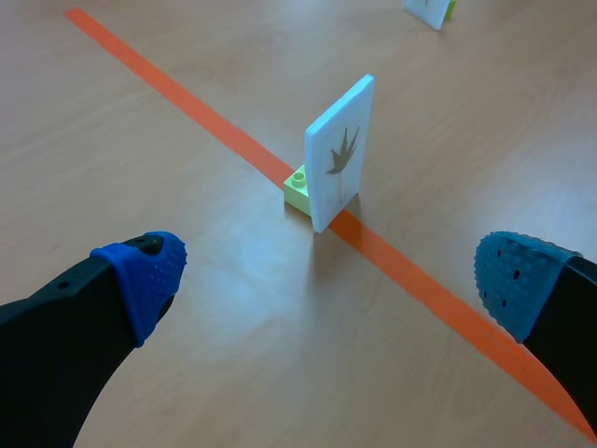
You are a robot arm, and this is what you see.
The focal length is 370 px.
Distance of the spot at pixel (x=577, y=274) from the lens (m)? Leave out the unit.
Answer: 0.074
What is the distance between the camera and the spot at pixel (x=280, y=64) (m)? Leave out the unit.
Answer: 0.341
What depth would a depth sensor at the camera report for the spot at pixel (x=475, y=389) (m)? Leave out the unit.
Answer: 0.199
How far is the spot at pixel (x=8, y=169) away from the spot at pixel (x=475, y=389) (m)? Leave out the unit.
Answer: 0.339
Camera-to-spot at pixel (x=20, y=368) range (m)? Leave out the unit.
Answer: 0.060
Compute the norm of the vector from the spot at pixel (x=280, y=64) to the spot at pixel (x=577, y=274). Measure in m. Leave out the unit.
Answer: 0.322
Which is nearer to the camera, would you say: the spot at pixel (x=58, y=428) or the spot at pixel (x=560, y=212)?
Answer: spot at pixel (x=58, y=428)
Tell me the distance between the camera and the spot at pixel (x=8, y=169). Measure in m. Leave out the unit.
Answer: 0.261
